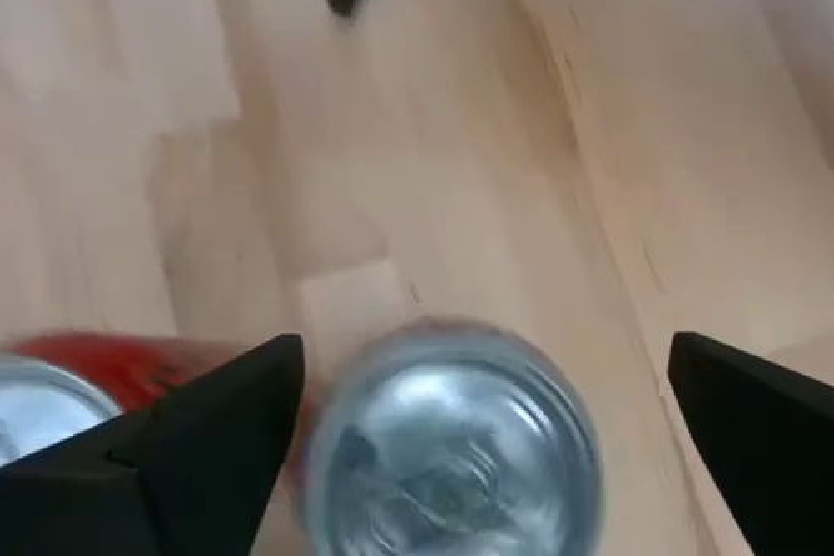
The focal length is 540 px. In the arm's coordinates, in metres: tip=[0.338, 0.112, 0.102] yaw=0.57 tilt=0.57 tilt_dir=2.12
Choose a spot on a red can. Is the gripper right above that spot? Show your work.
Red can: at (29, 398)
Spot straight below the gripper: (493, 352)
Offset right in the picture ≈ -0.086 m
Offset up in the picture ≈ -0.009 m
Picture right, in the arm's axes = (cos(yaw), sin(yaw)) = (cos(0.57), sin(0.57)) = (0.842, 0.540)
Picture up, in the arm's axes = (-sin(yaw), cos(yaw)) = (-0.540, 0.842)
Move = offset right · picture right + offset up · picture up = -0.086 · (0.842, 0.540) + (-0.009) · (-0.540, 0.842) = (-0.068, -0.054) m
Target = tip + move = (0.338, 0.112) + (-0.068, -0.054) = (0.270, 0.058) m
Length of the move = √((-0.068)² + (-0.054)²) = 0.087 m
Lined up (within 0.02 m)? 0.087 ≥ 0.02, so no
